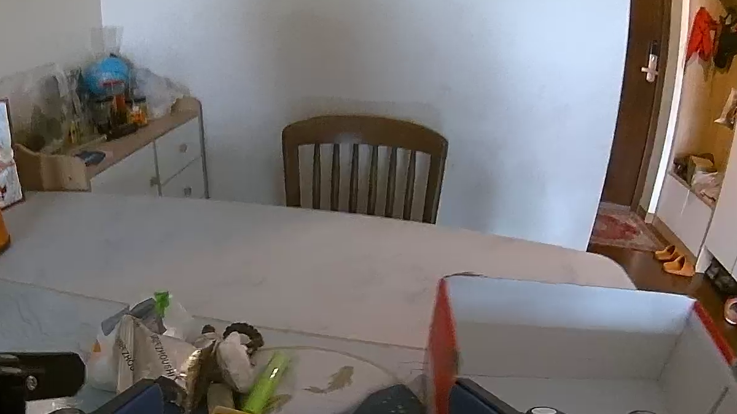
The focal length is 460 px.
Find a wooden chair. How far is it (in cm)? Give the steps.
Location: (363, 169)
Edges: (282, 155), (443, 174)
Size in the image = √((443 - 282)² + (174 - 155)²) = 162 px
True size ≈ 44.6 cm
Depth = focal length × true size / size in the image = 460 × 44.6 / 162 = 126.6 cm
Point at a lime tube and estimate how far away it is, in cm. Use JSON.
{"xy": [268, 373], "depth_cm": 41.3}
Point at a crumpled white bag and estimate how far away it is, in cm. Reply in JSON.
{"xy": [139, 350], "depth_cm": 38.1}
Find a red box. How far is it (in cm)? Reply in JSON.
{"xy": [588, 356], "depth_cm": 38.9}
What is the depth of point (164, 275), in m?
0.584
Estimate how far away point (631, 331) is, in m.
0.367
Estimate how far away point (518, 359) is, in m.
0.403
